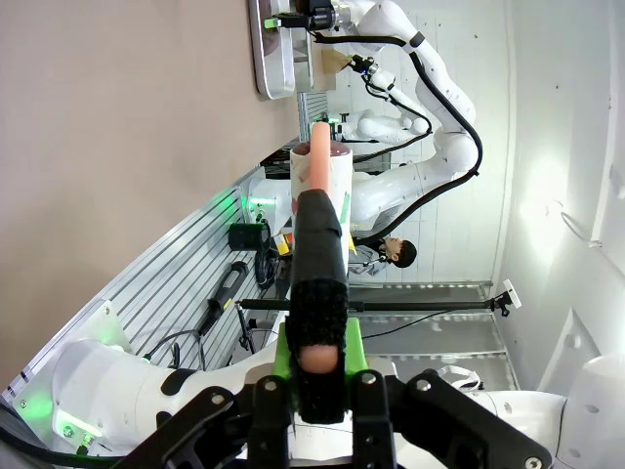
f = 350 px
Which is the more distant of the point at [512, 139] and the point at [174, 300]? It would be the point at [512, 139].
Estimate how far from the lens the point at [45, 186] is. I'd estimate 0.23 meters.
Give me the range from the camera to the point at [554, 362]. Around 2.50 meters.
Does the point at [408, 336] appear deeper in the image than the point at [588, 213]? Yes
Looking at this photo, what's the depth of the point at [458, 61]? I'd say 3.34 meters.
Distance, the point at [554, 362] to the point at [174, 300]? 3.09 meters
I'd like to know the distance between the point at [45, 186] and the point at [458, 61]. My estimate is 4.15 meters.
